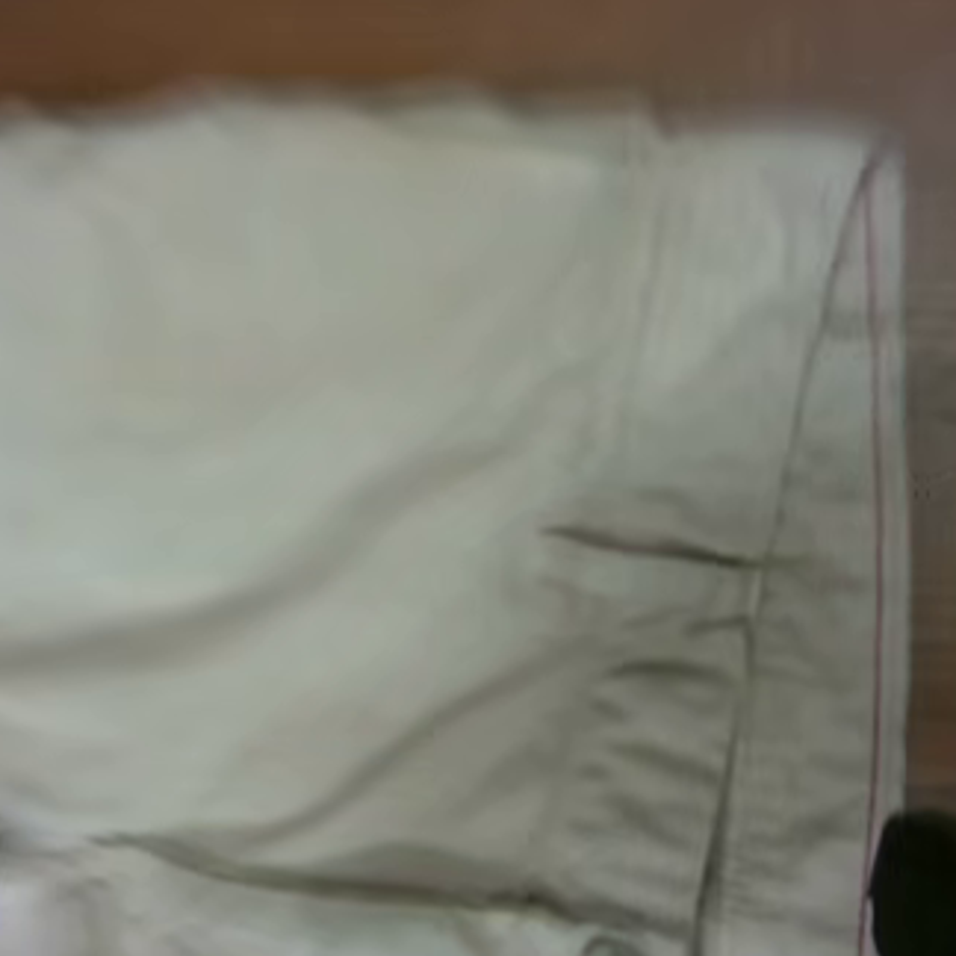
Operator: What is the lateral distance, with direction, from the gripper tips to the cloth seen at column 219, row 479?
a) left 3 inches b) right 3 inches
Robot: a
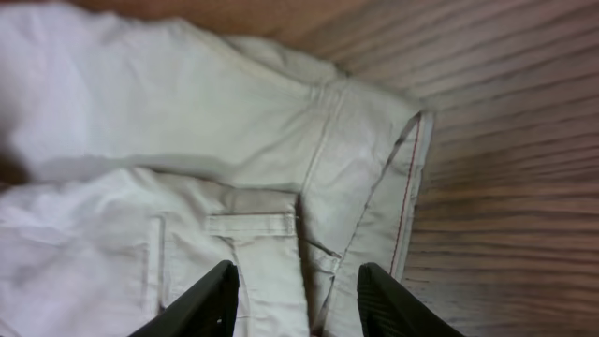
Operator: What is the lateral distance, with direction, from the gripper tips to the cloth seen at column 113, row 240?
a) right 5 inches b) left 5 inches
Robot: b
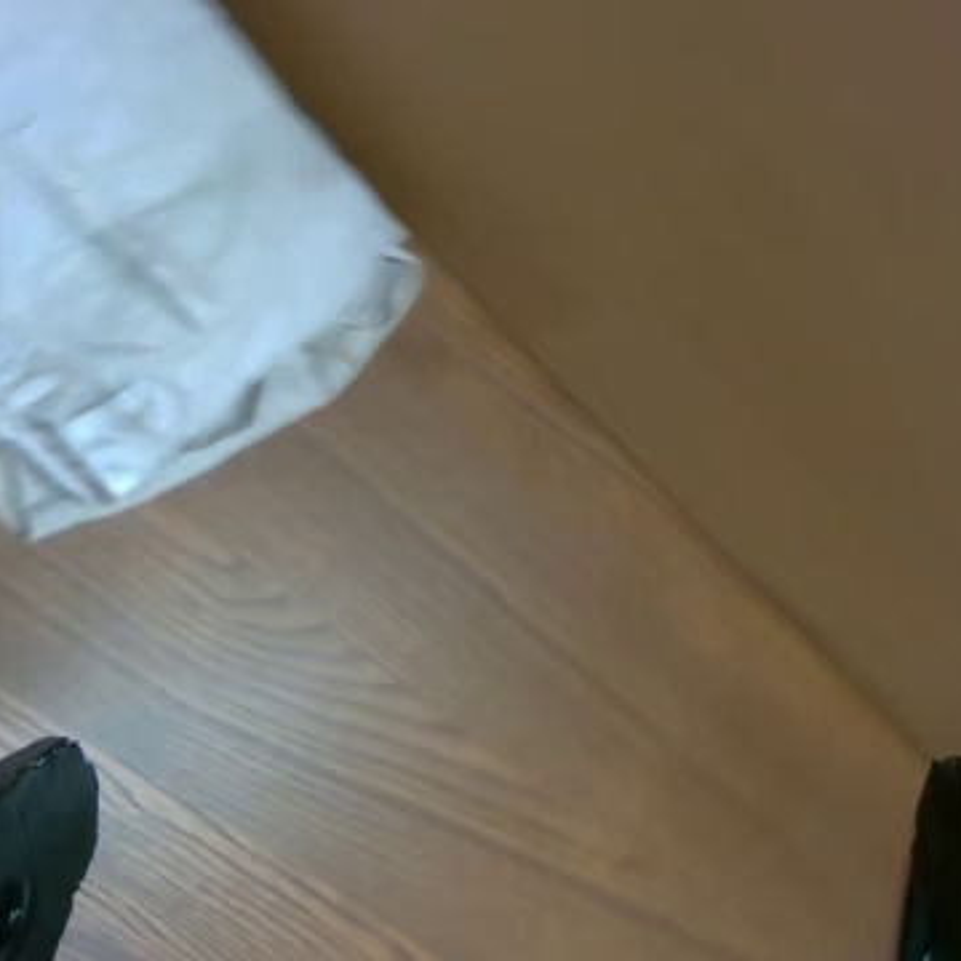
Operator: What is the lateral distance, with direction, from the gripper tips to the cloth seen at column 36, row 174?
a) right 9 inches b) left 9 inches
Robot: b
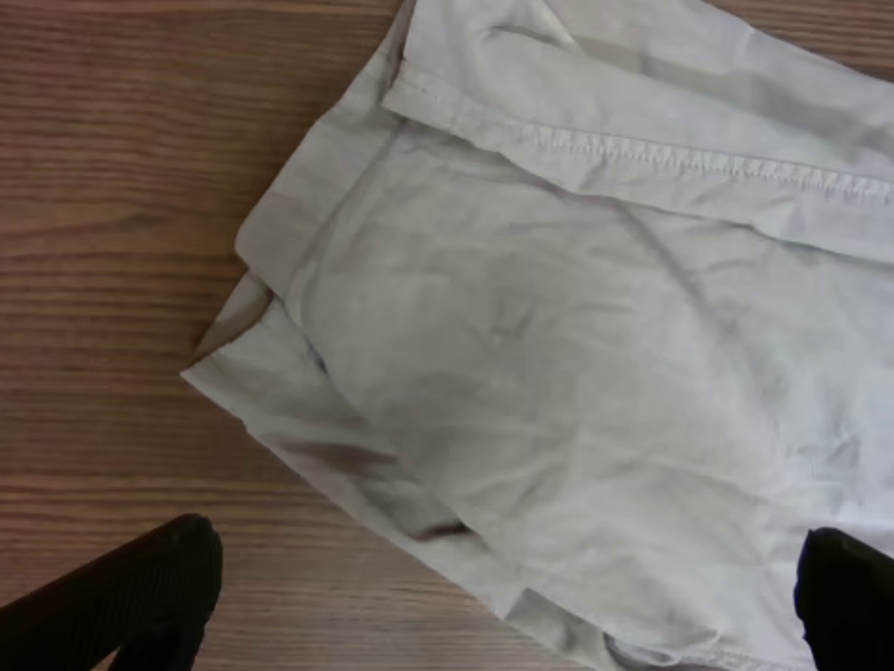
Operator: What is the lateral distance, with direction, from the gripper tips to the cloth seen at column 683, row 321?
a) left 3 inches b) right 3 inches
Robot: b
